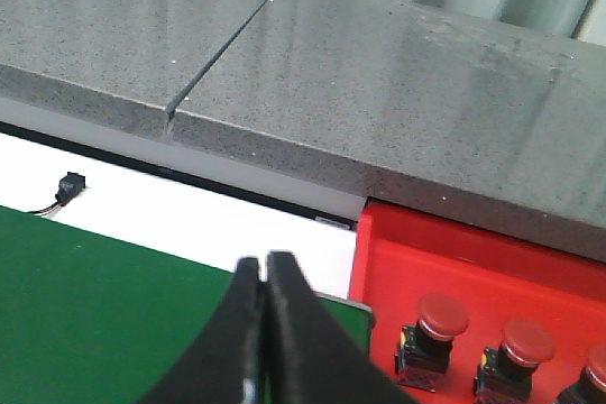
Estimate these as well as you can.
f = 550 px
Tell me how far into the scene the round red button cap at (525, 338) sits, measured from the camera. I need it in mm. Close to 410 millimetres.
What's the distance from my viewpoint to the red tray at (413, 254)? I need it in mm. 584 millimetres, roughly.
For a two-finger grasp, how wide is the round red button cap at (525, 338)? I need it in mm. It's about 38 millimetres across.
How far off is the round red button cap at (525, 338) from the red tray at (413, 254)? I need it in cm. roughly 18.0 centimetres
